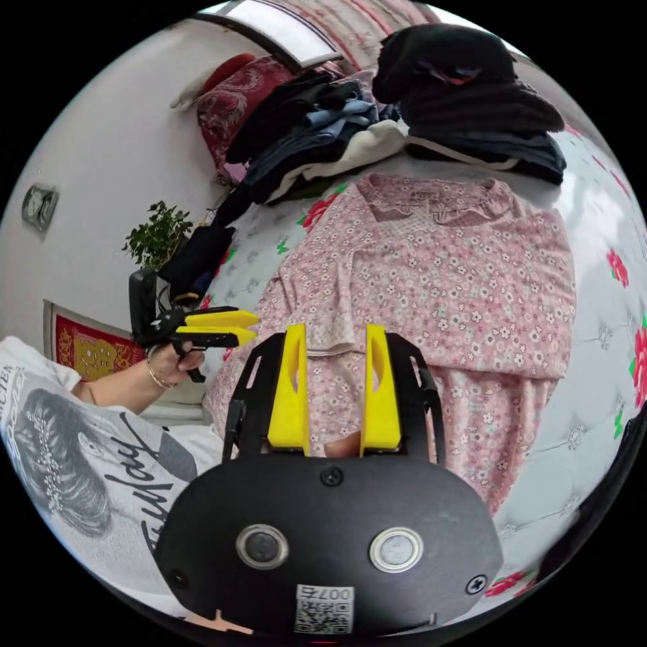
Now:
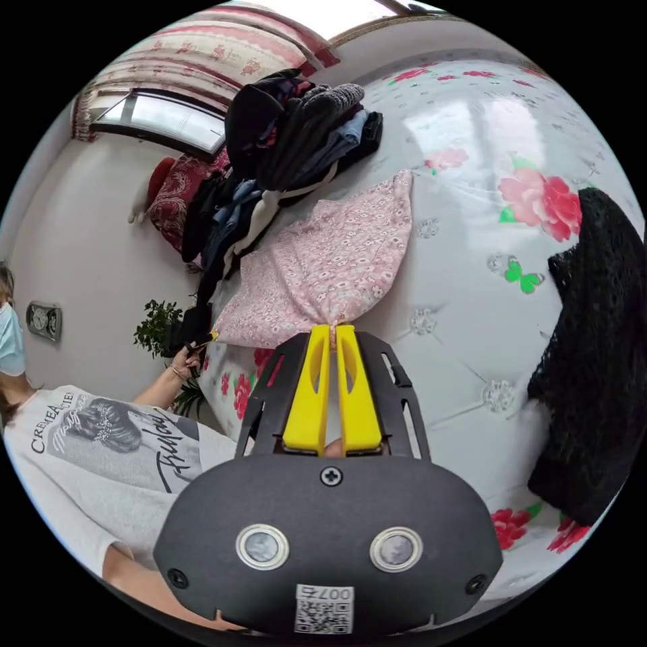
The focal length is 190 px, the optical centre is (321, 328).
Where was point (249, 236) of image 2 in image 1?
[339, 164]
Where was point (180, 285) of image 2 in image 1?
[200, 194]
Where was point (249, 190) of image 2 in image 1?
[361, 112]
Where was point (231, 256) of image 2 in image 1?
[296, 178]
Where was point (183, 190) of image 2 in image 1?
[252, 88]
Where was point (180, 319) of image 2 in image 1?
[187, 234]
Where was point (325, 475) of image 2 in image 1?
on the gripper
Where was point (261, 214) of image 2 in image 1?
[368, 147]
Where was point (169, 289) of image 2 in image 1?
[187, 195]
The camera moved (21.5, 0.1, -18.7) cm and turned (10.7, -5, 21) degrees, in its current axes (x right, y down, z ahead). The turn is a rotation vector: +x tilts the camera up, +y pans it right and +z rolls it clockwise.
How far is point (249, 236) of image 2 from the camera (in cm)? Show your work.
Same point in image 1: (339, 164)
Lens distortion: too large to triangulate
Estimated depth ~ 63.2 cm
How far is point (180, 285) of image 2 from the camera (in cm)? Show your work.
Same point in image 1: (200, 194)
Lens distortion: too large to triangulate
Estimated depth ~ 123.5 cm
